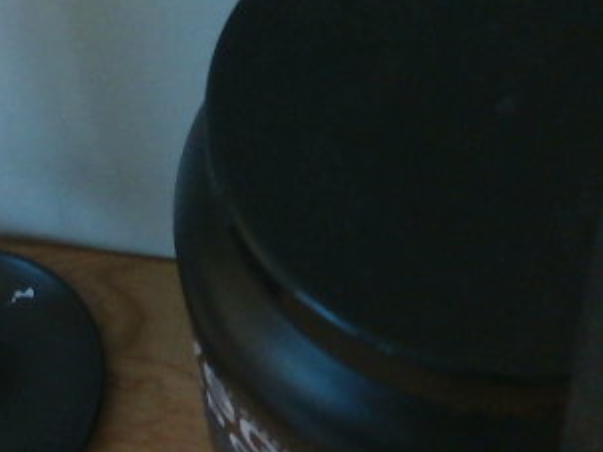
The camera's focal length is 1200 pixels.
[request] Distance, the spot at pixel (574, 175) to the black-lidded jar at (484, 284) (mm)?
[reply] 28 mm
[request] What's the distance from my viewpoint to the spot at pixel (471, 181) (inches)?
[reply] 8.5 in
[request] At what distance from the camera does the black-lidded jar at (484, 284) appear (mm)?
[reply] 206 mm
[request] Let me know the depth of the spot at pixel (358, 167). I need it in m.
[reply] 0.216 m
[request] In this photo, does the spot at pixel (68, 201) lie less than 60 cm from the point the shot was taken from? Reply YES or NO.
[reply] YES
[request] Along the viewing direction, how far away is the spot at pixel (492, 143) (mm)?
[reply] 219 mm
